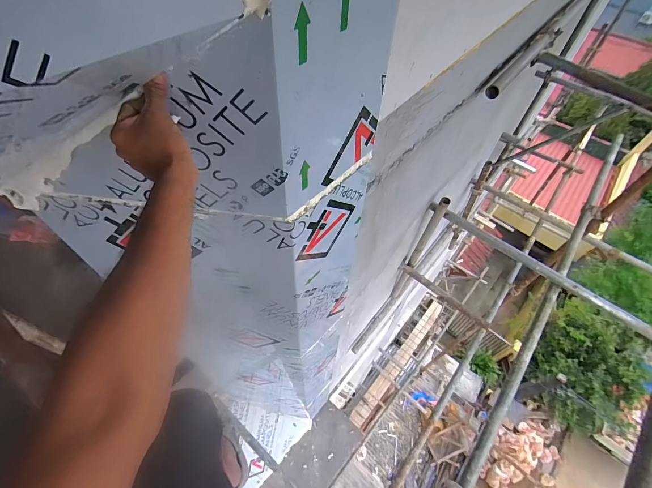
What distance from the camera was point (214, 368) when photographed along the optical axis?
207.6 cm

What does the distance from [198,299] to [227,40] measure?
6.122ft

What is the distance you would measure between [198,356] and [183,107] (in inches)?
77.07

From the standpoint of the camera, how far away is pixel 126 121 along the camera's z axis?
36.2 cm

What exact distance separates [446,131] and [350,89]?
890 millimetres

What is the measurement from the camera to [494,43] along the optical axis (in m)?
1.09

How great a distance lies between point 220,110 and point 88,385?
0.32 metres

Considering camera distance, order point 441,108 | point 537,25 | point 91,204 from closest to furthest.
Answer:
1. point 91,204
2. point 441,108
3. point 537,25

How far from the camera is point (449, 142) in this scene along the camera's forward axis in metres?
1.40

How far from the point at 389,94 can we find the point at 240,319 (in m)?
1.73

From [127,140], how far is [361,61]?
1.071 feet

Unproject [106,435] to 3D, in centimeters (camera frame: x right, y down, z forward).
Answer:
(-14.6, 12.7, 21.5)

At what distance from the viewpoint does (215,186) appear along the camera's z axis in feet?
1.70

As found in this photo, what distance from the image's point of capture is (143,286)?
0.28 metres

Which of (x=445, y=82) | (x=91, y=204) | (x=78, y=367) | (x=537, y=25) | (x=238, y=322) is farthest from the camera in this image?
(x=238, y=322)

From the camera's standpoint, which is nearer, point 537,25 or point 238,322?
point 537,25

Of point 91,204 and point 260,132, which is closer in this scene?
point 260,132

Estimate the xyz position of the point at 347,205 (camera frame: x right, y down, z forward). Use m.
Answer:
(0.048, -0.088, 0.733)

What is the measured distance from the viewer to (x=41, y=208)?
60.9 cm

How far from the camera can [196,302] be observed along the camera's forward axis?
1.98 m

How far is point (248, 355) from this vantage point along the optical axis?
2215mm

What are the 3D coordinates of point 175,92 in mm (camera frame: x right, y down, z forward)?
(-180, -182, 389)

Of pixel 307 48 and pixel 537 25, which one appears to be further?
pixel 537 25
